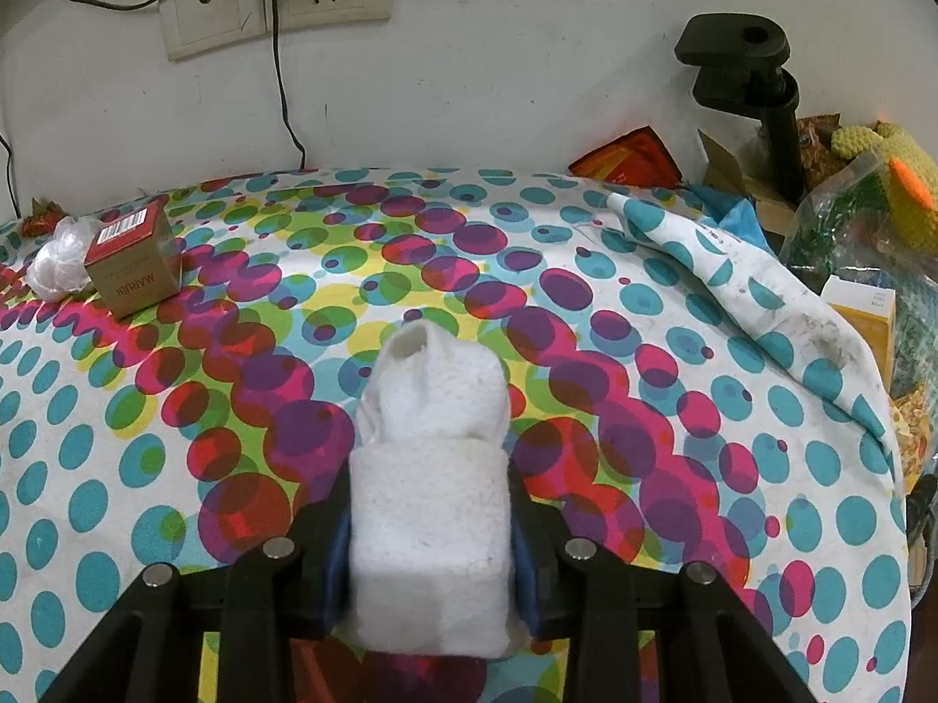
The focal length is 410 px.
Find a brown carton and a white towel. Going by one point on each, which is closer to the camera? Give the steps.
Brown carton: pixel (135, 260), depth: about 17.0 cm
White towel: pixel (430, 506), depth: about 8.3 cm
Depths: 8.3 < 17.0
Answer: white towel
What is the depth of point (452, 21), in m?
0.20
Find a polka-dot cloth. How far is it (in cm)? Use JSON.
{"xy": [696, 409], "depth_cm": 14.6}
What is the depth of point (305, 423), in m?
0.15
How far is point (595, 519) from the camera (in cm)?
12.0
